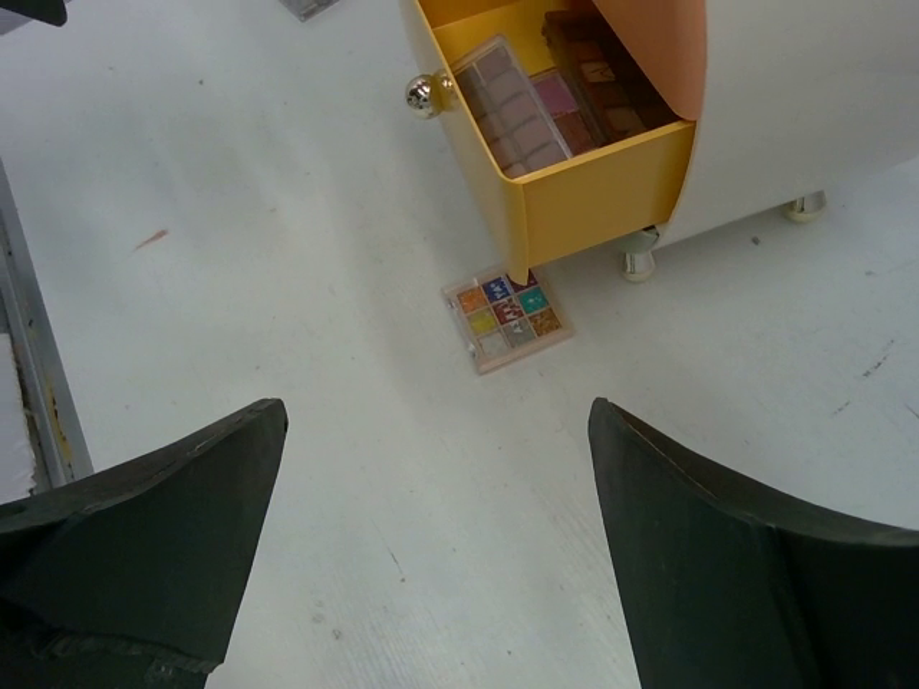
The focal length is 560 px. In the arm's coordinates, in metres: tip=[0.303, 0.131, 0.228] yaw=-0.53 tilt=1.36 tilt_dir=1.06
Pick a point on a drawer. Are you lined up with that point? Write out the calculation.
Drawer: pixel (605, 200)
Spot straight below the gripper: (492, 541)
Error right in the image ≈ 0.065 m
Error up in the image ≈ 0.128 m
Image right, in the arm's axes = (cos(yaw), sin(yaw)) = (cos(-0.53), sin(-0.53)) = (0.863, -0.506)
Image up, in the arm's axes = (-sin(yaw), cos(yaw)) = (0.506, 0.863)
Move = error right · image right + error up · image up = 0.065 · (0.863, -0.506) + 0.128 · (0.506, 0.863) = (0.121, 0.078) m
Goal = tip + move = (0.303, 0.131) + (0.121, 0.078) = (0.424, 0.209) m
Distance to move = √(0.121² + 0.078²) = 0.144 m
Lined up (within 0.02 m)? 0.144 ≥ 0.02, so no
